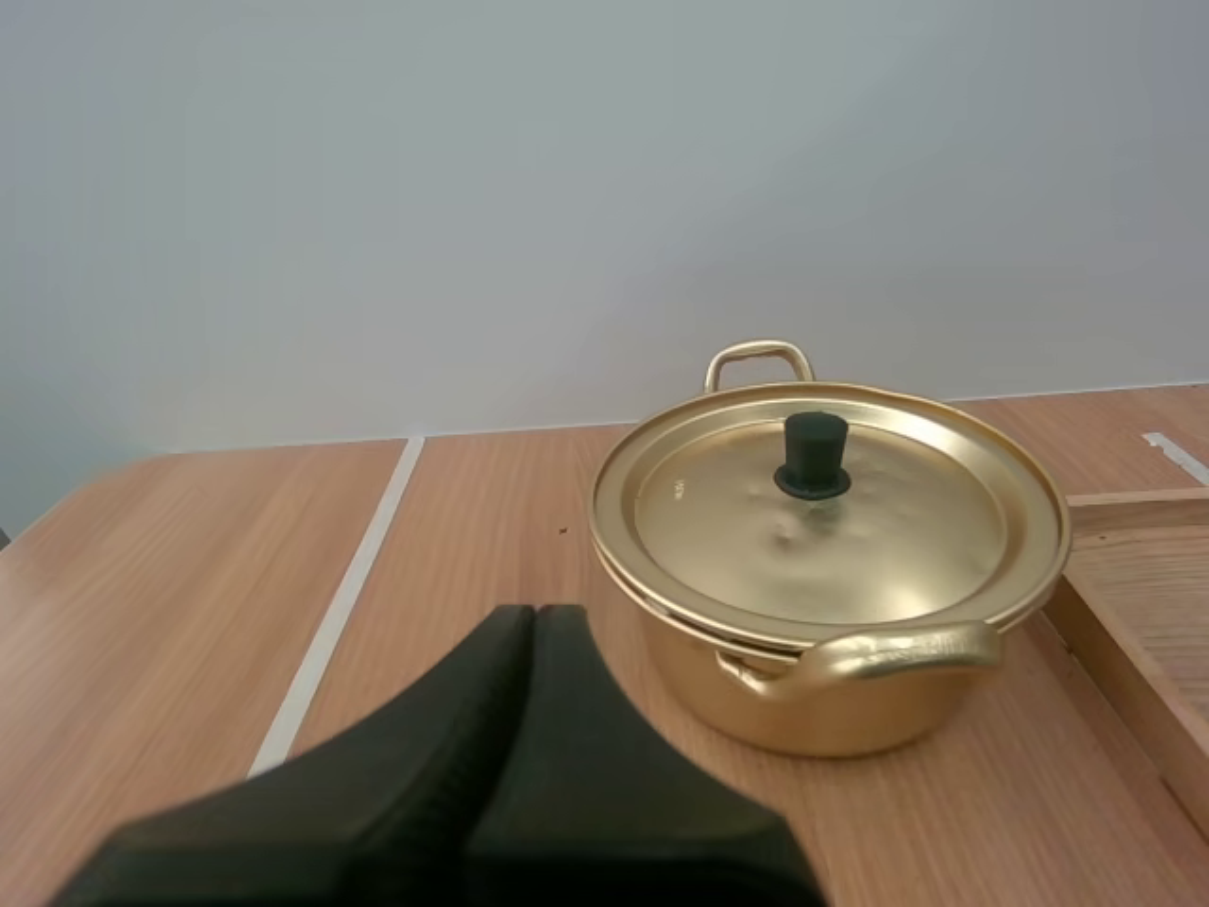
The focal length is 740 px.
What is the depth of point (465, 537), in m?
0.39
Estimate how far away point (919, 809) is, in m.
0.24
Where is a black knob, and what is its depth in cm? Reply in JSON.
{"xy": [817, 456], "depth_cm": 25.8}
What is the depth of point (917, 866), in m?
0.22
